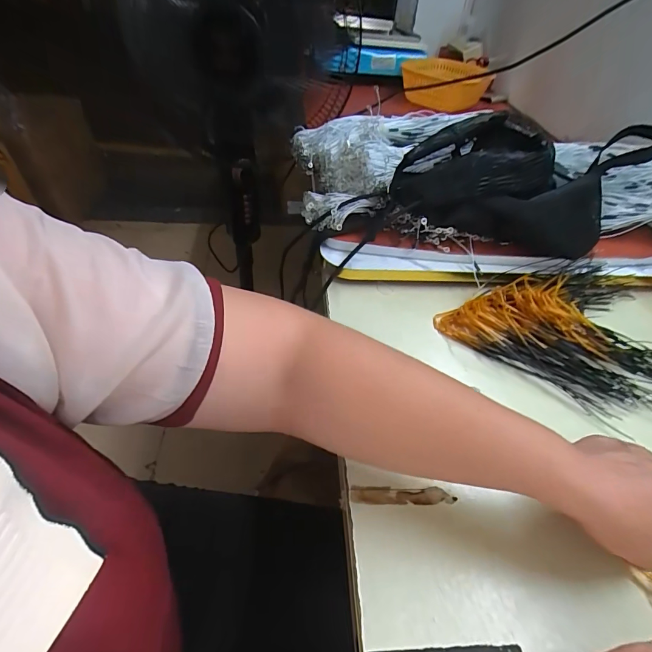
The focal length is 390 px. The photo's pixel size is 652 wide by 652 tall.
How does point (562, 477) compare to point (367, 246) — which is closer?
point (562, 477)

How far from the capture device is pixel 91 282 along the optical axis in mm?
185

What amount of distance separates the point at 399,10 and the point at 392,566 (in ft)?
5.28

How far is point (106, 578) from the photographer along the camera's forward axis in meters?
0.19

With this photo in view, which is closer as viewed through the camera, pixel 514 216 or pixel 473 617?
pixel 473 617

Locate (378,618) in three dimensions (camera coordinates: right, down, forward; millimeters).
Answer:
(36, 200, 266)

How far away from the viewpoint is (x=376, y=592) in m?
0.28

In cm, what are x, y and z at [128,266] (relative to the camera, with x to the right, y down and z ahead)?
(-10.3, -3.1, 20.3)

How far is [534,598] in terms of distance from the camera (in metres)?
0.28

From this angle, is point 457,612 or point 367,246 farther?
point 367,246

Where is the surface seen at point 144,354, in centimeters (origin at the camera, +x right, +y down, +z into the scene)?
(-9.3, 1.5, 20.0)

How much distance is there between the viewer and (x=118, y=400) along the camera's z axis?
0.684 ft

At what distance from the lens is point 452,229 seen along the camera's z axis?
510mm

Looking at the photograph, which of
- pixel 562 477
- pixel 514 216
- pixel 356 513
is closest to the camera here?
pixel 562 477

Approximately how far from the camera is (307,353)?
0.26m

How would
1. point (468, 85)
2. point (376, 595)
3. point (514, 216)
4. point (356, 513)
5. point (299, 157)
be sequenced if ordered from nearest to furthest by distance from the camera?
point (376, 595)
point (356, 513)
point (514, 216)
point (299, 157)
point (468, 85)

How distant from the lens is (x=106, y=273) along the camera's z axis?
192mm

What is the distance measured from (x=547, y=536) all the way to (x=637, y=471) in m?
0.09

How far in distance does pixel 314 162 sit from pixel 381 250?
21.7cm

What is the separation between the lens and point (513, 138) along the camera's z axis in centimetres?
50.7

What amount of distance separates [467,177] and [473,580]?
416mm

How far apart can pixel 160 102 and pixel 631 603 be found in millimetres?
1027

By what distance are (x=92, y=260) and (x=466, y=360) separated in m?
0.38
